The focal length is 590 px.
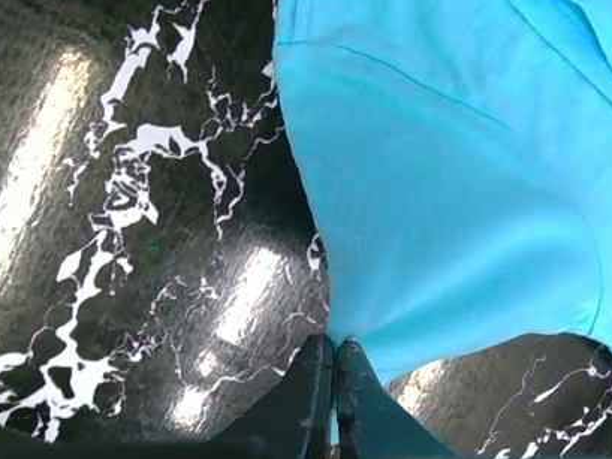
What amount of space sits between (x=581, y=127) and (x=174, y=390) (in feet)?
0.772

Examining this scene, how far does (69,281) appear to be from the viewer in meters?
0.261

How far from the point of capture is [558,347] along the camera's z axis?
1.034 ft

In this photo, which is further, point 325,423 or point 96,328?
point 96,328

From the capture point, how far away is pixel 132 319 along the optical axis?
0.883 ft

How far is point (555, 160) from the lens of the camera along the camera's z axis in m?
0.280

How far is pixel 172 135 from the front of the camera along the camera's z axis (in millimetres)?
256

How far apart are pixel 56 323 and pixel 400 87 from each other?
184 millimetres

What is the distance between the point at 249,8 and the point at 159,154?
0.235 feet

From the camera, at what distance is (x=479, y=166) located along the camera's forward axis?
254 mm

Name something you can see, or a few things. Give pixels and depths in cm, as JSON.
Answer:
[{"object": "cloth", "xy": [493, 172], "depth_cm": 25.6}]

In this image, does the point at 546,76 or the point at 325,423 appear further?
the point at 546,76

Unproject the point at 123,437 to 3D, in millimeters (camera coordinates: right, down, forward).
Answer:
(-88, 101, 279)

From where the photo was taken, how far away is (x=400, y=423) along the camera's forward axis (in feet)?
0.287

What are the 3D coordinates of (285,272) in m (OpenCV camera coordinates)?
(-0.010, 0.021, 0.278)

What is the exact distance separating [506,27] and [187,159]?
0.508 ft

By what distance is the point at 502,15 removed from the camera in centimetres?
26.6

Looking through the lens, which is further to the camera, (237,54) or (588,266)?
(588,266)
